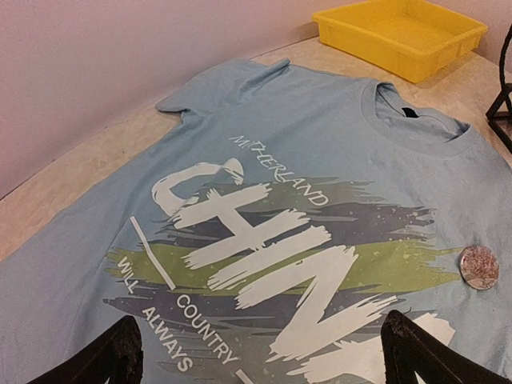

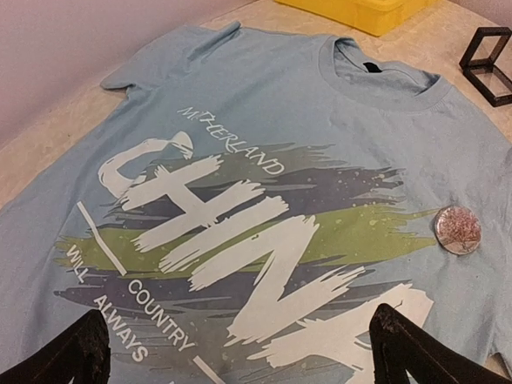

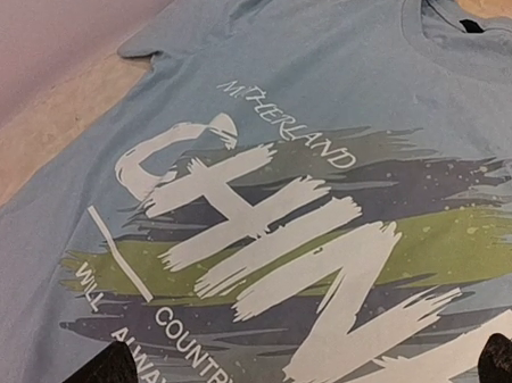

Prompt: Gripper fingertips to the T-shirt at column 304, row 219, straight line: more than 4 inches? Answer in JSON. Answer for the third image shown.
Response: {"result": true}

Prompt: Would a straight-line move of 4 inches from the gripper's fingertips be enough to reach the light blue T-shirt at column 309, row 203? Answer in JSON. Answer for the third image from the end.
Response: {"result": false}

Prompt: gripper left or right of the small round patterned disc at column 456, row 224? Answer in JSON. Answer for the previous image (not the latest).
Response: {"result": "left"}

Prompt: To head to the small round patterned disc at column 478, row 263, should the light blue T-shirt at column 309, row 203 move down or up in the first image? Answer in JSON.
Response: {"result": "down"}

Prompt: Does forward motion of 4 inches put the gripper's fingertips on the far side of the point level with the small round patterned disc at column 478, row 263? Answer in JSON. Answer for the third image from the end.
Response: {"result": true}

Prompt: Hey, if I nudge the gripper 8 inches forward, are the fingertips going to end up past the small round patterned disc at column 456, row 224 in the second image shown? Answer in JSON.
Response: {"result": true}

